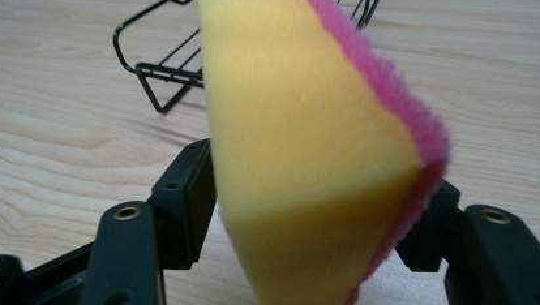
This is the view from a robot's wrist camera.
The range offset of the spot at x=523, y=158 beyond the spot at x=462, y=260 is 9.4 cm.
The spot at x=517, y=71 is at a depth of 20.7 cm.
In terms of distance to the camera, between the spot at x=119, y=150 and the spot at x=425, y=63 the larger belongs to the spot at x=425, y=63.
